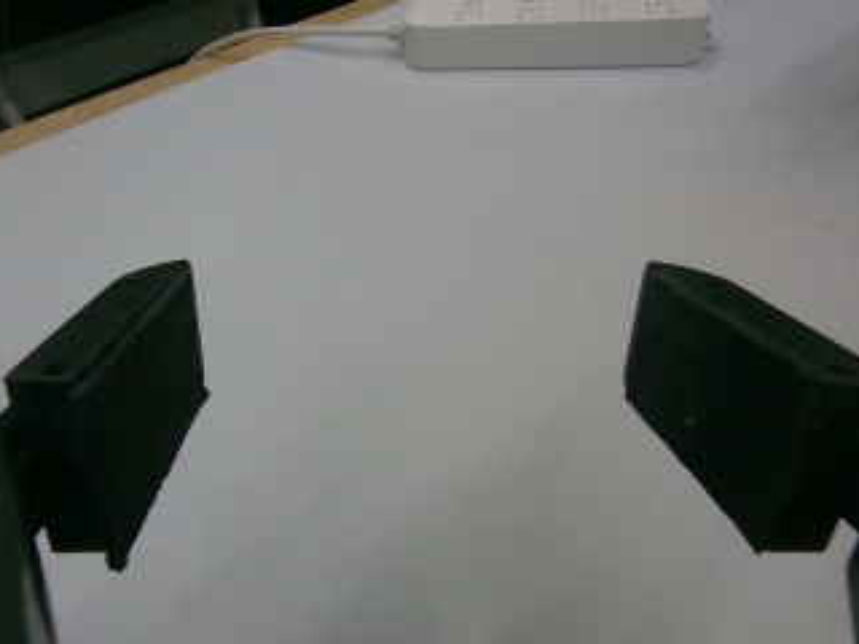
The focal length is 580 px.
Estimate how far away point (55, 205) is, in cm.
34.2
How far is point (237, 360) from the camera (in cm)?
23.9
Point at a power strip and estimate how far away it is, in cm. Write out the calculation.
Location: (465, 33)
Edges: (403, 34), (707, 34)
Size in pixels = 707 - 403 = 304 px
True size ≈ 20.0 cm
Distance = focal length · true size / size in pixels = 580 · 20.0 / 304 = 38.2 cm
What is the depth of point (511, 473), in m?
0.189
